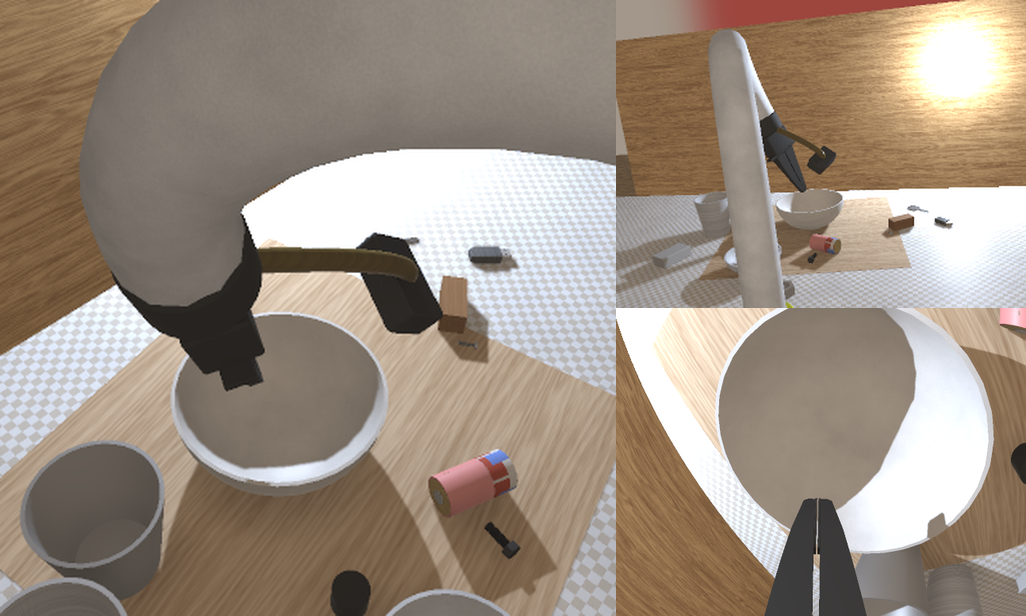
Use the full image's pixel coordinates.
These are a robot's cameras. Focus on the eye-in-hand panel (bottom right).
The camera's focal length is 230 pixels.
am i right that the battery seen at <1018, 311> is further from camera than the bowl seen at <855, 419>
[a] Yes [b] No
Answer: [b]
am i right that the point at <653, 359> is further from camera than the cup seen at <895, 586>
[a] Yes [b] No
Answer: [a]
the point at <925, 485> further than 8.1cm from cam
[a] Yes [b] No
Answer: [a]
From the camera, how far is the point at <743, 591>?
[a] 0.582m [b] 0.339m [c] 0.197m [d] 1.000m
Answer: [a]
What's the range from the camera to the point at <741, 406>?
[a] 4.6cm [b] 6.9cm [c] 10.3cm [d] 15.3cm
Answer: [d]
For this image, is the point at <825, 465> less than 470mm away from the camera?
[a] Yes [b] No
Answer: [a]
